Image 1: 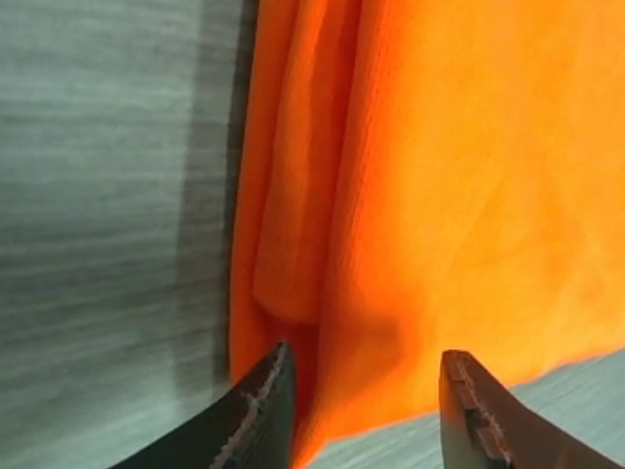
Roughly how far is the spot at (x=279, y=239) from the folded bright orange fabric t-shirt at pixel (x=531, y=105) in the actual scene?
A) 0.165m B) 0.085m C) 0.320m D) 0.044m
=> B) 0.085m
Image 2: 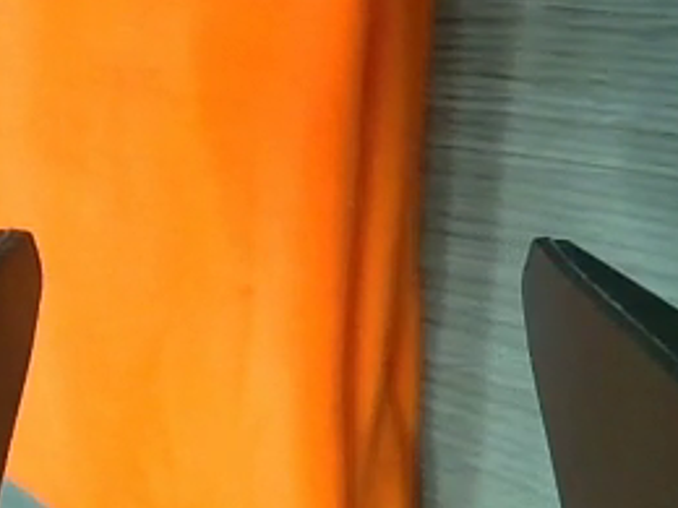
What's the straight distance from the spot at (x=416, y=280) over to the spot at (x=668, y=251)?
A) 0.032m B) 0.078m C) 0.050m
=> C) 0.050m
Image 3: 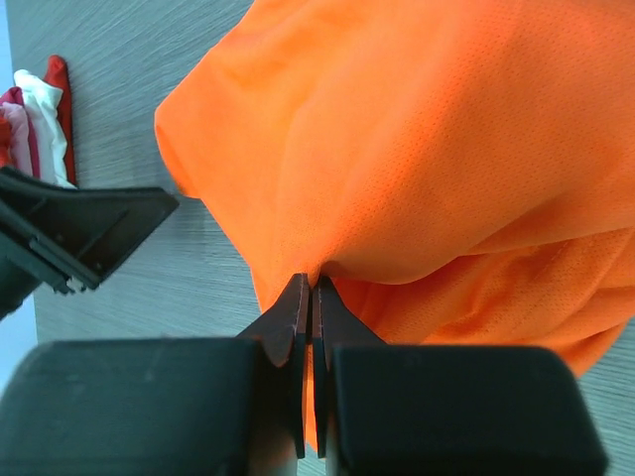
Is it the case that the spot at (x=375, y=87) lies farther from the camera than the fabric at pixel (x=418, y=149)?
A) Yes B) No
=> A) Yes
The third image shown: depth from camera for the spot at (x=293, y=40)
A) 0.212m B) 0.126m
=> A) 0.212m
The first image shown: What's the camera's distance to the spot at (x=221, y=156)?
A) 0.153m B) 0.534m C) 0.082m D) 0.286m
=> A) 0.153m
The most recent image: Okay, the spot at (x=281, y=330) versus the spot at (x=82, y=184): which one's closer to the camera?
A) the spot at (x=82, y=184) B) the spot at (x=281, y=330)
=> B) the spot at (x=281, y=330)
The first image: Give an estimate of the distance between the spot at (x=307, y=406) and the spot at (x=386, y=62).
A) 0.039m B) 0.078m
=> B) 0.078m
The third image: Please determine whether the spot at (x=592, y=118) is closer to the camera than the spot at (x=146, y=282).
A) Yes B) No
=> A) Yes
